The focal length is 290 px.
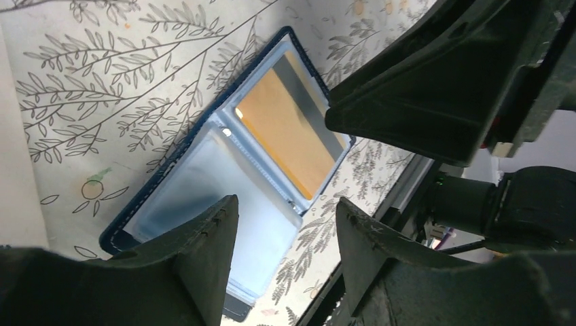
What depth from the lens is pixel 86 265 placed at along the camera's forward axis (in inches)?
1.67

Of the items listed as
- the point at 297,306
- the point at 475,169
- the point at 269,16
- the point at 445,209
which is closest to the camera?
the point at 269,16

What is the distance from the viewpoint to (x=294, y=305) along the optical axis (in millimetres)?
226

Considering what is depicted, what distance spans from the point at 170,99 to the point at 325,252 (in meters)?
0.171

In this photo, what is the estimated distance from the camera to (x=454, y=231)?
0.445 metres

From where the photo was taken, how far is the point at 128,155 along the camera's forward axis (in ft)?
0.432

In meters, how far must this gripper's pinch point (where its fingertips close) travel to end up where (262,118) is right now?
0.050

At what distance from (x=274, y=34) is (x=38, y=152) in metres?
0.133

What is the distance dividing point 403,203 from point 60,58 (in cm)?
32.1

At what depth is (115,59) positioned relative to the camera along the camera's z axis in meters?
0.123

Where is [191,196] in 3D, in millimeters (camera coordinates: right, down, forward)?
(-47, 15, 141)

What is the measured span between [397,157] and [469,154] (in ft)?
0.530

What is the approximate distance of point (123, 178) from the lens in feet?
0.432

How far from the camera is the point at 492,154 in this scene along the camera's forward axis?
14.8cm

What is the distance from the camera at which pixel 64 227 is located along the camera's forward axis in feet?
0.390

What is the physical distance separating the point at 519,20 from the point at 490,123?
0.140 feet

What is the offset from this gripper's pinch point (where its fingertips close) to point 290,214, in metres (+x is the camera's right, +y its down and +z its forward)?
(0.003, 0.013, 0.042)

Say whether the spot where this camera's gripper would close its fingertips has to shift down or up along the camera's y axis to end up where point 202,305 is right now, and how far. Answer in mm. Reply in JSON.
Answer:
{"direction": "down", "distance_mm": 24}

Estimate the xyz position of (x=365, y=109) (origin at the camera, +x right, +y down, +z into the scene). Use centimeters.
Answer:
(4.1, -3.1, 15.8)

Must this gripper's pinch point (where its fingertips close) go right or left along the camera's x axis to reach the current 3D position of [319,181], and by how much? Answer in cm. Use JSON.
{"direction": "right", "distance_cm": 2.3}

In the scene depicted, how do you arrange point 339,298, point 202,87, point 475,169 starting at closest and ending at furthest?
1. point 202,87
2. point 339,298
3. point 475,169

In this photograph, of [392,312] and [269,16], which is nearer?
[392,312]

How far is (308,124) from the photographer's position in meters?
0.187

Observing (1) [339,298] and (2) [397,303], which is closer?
(2) [397,303]

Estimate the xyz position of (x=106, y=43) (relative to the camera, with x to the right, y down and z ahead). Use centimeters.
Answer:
(-7.6, -5.1, 12.0)

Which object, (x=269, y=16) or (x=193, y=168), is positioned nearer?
(x=193, y=168)

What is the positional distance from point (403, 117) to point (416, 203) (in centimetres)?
21.0
